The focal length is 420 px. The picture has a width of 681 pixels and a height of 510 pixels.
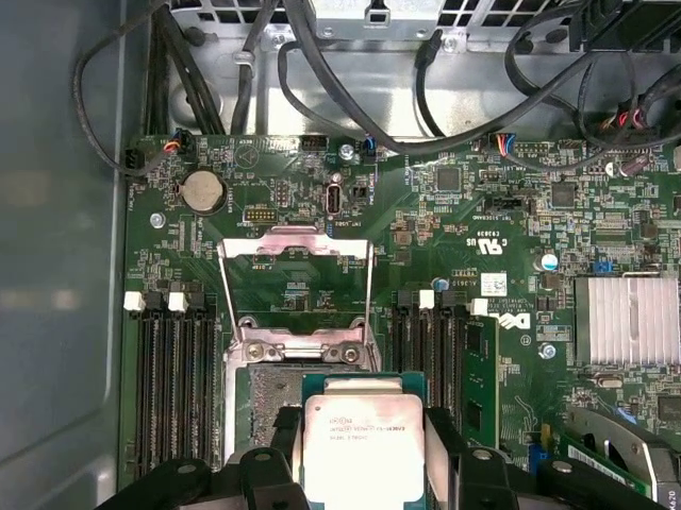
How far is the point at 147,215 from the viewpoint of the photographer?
211 millimetres

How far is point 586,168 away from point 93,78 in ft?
0.784

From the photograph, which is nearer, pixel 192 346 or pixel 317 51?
pixel 317 51

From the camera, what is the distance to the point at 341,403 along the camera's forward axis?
0.490 ft

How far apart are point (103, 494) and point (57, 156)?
15.7 centimetres

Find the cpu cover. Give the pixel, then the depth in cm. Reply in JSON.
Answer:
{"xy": [295, 238], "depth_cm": 20.5}

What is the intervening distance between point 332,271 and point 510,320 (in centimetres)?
9.1

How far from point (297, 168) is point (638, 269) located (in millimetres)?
179

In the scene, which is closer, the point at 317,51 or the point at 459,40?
the point at 317,51

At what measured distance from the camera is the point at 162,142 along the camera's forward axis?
213 millimetres

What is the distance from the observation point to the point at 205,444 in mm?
204

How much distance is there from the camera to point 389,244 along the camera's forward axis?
0.691 ft

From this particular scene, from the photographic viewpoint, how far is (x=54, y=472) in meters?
0.163

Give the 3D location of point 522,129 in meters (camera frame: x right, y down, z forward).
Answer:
(0.099, -0.070, 0.225)

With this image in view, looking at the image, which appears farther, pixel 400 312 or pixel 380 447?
pixel 400 312

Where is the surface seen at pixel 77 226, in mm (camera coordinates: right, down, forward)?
(-110, -14, 177)

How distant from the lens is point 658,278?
0.655 feet

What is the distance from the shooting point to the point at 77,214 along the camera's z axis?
0.579 ft
